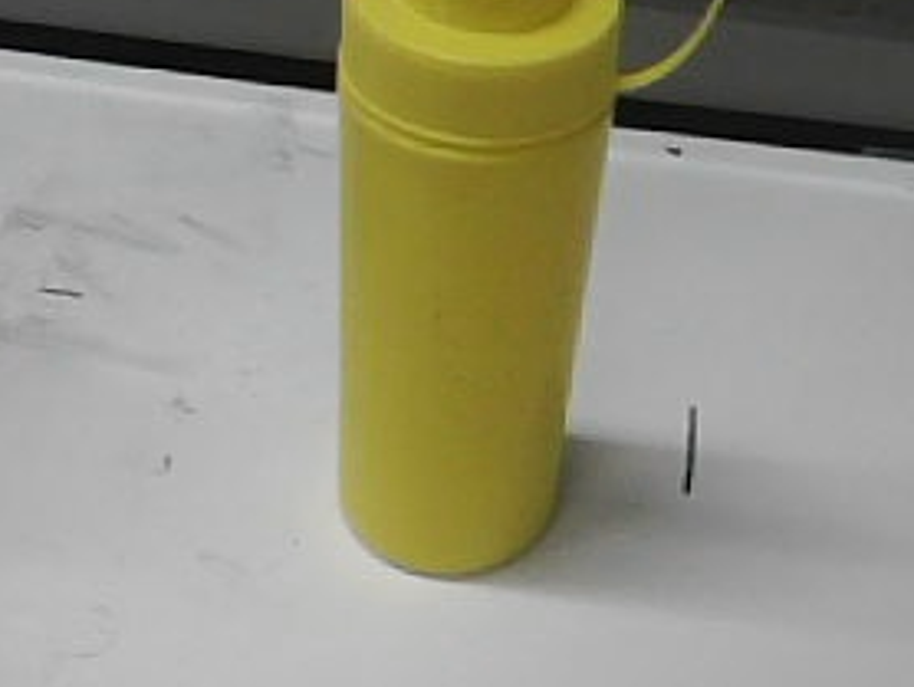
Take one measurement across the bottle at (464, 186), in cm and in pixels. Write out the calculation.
True span: about 5.8 cm
Opposite edges: (343, 181), (596, 193)
Apparent span = sqrt((596 - 343)^2 + (193 - 181)^2) = 253 px
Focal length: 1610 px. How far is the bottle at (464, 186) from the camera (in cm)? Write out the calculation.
Depth = focal length * true span / apparent span = 1610 * 5.8 / 253 = 36.9 cm
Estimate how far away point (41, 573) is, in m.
0.451
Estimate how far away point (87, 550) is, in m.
0.457
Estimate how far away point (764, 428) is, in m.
0.503
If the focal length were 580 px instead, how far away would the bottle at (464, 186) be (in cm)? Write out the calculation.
Depth = focal length * true span / apparent span = 580 * 5.8 / 253 = 13.3 cm
